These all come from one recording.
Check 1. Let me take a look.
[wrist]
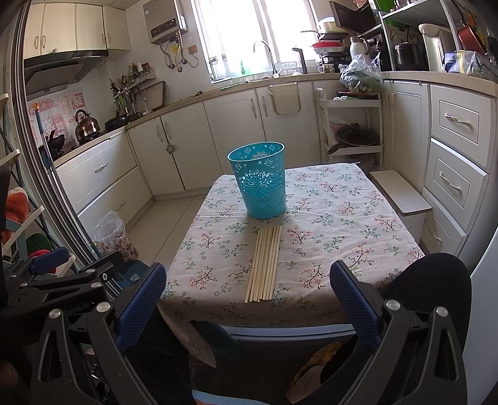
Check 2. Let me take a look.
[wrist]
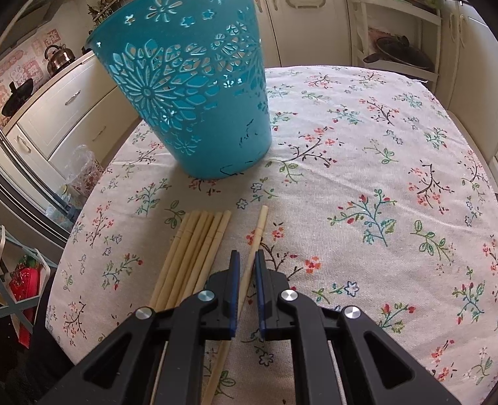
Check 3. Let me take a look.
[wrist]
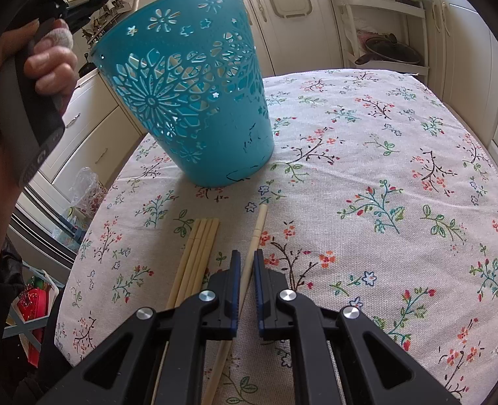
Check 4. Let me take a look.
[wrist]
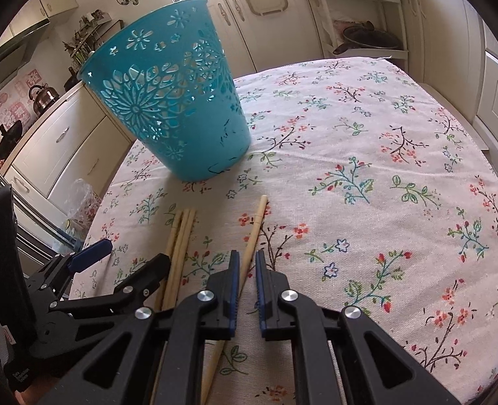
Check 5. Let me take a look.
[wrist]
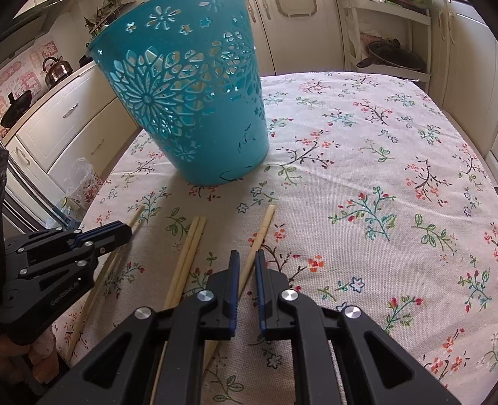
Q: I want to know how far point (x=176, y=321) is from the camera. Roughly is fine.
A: 60 millimeters
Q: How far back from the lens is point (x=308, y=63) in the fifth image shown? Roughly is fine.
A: 810 millimeters
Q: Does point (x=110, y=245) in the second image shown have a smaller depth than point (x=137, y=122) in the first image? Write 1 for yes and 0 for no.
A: 1
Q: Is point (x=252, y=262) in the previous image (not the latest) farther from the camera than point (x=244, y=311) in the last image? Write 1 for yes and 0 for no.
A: 1
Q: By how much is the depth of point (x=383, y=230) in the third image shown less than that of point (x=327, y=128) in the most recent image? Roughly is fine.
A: 84 millimeters
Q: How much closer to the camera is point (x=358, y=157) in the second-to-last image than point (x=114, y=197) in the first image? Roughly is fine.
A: 1125 millimeters
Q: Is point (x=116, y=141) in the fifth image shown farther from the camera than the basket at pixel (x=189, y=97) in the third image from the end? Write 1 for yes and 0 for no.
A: 1
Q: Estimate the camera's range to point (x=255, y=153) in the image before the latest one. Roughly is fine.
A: 197 millimeters
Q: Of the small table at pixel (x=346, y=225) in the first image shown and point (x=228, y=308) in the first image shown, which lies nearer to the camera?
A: Point (x=228, y=308) in the first image shown
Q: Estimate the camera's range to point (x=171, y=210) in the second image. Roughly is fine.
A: 172 millimeters
